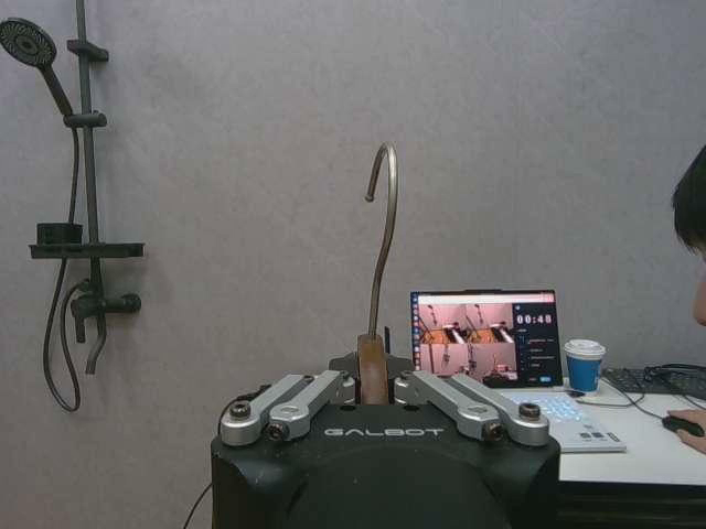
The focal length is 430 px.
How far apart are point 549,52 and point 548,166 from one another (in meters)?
0.302

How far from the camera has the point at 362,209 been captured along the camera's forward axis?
3.961 ft

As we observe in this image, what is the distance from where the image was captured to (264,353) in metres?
1.284

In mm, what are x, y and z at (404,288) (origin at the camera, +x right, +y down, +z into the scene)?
(160, 59, 1228)

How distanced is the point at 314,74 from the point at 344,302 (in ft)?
2.129

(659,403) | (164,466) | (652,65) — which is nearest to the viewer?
(659,403)

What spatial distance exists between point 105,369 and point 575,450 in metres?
1.295

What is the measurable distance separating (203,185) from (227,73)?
1.073 ft

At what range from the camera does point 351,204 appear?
122.4 centimetres

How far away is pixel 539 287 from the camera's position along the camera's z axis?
119.7 cm

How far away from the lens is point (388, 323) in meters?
1.238

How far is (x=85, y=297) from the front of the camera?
50.28 inches

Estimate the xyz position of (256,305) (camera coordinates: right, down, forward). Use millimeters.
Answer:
(-269, 113, 1274)

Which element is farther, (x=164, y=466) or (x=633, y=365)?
(x=164, y=466)

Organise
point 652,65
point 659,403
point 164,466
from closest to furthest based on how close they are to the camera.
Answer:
point 659,403, point 652,65, point 164,466

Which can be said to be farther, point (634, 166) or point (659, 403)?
point (634, 166)

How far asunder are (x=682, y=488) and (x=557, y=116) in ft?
2.935

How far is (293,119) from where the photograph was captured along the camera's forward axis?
47.99 inches

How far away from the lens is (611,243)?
1168mm

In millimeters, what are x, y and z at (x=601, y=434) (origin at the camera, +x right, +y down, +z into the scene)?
(489, 323, 824)

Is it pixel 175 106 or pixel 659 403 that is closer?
pixel 659 403

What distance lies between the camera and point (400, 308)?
123.2cm

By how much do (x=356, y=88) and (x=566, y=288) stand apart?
0.803 metres
